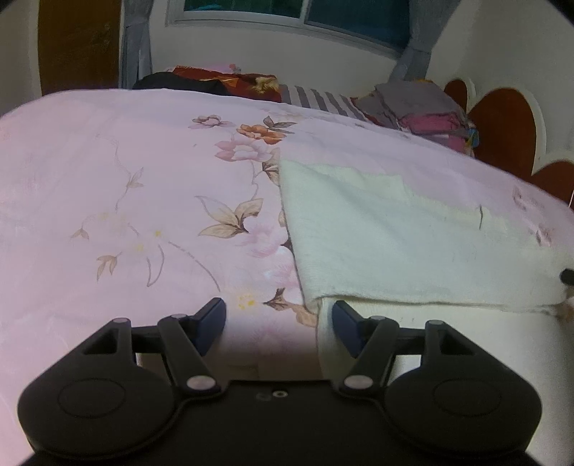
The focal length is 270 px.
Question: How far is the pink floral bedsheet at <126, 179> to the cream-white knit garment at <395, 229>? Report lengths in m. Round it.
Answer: 0.24

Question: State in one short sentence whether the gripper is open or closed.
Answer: The gripper is open.

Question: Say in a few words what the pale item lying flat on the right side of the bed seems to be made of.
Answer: Soft cream-white fabric

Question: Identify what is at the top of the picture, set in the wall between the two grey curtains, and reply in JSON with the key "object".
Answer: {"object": "window"}

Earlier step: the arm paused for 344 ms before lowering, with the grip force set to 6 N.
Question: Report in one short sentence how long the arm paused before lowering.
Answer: The arm paused for 344 ms.

